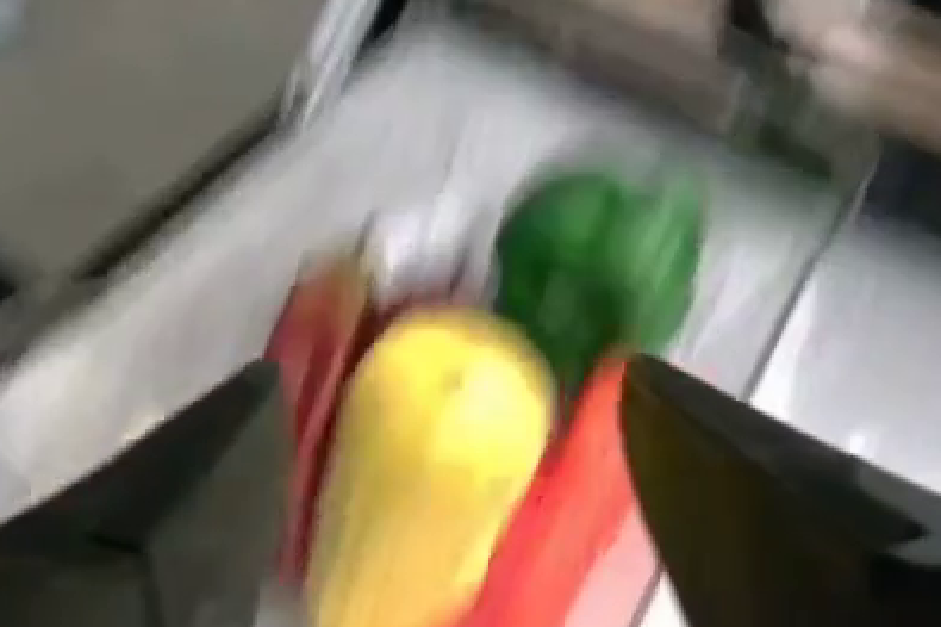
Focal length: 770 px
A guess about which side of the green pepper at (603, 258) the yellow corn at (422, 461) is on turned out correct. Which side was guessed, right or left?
left

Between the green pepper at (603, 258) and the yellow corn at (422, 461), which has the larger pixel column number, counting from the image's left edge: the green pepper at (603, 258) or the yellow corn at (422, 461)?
the green pepper

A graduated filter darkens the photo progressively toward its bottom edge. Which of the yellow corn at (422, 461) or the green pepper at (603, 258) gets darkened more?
the yellow corn

